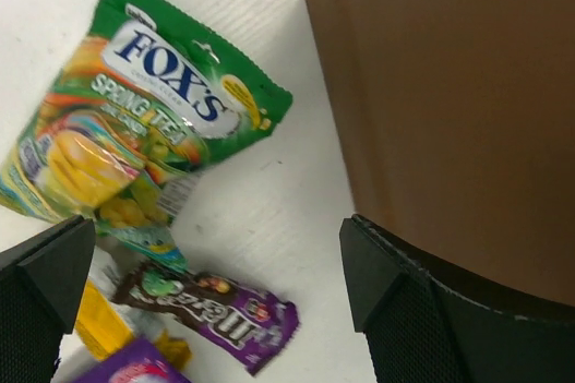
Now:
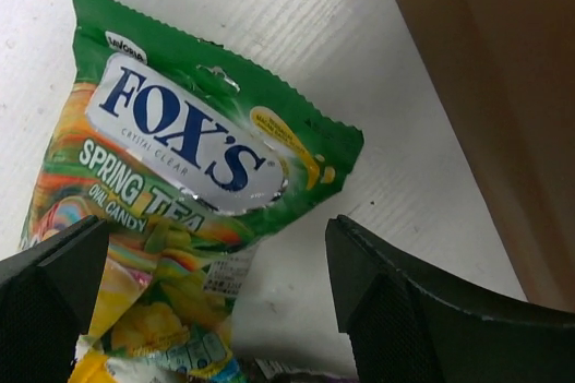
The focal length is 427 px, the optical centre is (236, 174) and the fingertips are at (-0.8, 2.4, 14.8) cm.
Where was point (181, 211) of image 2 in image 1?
[174, 127]
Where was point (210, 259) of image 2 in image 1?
[173, 174]
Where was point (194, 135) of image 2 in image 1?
[186, 83]
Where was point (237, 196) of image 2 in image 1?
[210, 125]
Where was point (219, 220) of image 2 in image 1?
[194, 140]
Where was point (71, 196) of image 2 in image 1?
[82, 110]
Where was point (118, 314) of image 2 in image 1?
[109, 195]
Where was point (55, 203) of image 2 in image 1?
[64, 114]
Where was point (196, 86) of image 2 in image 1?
[187, 55]
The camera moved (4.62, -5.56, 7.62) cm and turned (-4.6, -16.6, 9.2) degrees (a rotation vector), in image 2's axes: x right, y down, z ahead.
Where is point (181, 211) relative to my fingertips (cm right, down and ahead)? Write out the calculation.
In image 1: (174, 127)
Lens distortion: small
Corrected for the turn = (174, 127) rotated by (4.6, 16.6, -9.2) degrees = (288, 93)
Disparity in y = 93 - 211 = -118 px
Pixels from centre = 93 - 174 = -81 px
Depth = (focal length * move down - pixels from centre * move ahead) / disparity = (427 * (-5.56) - (-81) * 7.62) / (-118) = (-2374.12 - (-617.22)) / (-118) = -1756.9 / (-118) = 14.9 cm
Right of the camera = (x - centre x) * depth / focal length = (181 - 236) * 14.9 / 427 = -1.9 cm
Down from the camera = (y - centre y) * depth / focal length = (211 - 174) * 14.9 / 427 = 1.3 cm
Offset = (right, down, depth) - fingertips = (-1.9, 1.3, 14.9) - (-0.8, 2.4, 14.8) = (-1.1, -1.1, 0.1) cm
Between the fingers? maybe
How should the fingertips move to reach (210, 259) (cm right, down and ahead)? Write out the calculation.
In image 1: (173, 174)
Lens distortion: small
Corrected for the turn = (173, 174) rotated by (4.6, 16.6, -9.2) degrees = (295, 140)
Disparity in y = 140 - 259 = -119 px
Pixels from centre = 140 - 174 = -34 px
Depth = (focal length * move down - pixels from centre * move ahead) / disparity = (427 * (-5.56) - (-34) * 7.62) / (-119) = (-2374.12 - (-259.08)) / (-119) = -2115.04 / (-119) = 17.8 cm
Right of the camera = (x - centre x) * depth / focal length = (210 - 236) * 17.8 / 427 = -1.1 cm
Down from the camera = (y - centre y) * depth / focal length = (259 - 174) * 17.8 / 427 = 3.5 cm
Offset = (right, down, depth) - fingertips = (-1.1, 3.5, 17.8) - (-0.8, 2.4, 14.8) = (-0.3, 1.1, 3.0) cm
Between the fingers? no
